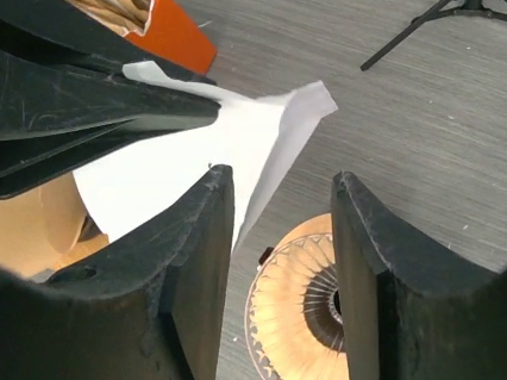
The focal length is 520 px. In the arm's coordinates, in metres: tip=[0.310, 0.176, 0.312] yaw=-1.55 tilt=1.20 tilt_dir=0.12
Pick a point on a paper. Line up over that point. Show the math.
Paper: at (144, 167)
Going straight down, the gripper lands at: (370, 247)
Error right in the picture ≈ -0.069 m
Error up in the picture ≈ 0.016 m
Picture right, in the arm's axes = (cos(yaw), sin(yaw)) = (cos(-1.55), sin(-1.55)) = (0.021, -1.000)
Picture up, in the arm's axes = (-sin(yaw), cos(yaw)) = (1.000, 0.021)
Move = error right * picture right + error up * picture up = -0.069 * (0.021, -1.000) + 0.016 * (1.000, 0.021) = (0.015, 0.069) m
Target = tip + move = (0.310, 0.176) + (0.015, 0.069) = (0.325, 0.245) m
Distance to move = sqrt(0.015^2 + 0.069^2) = 0.071 m
Already lined up (within 0.02 m)? 0.071 >= 0.02, so no
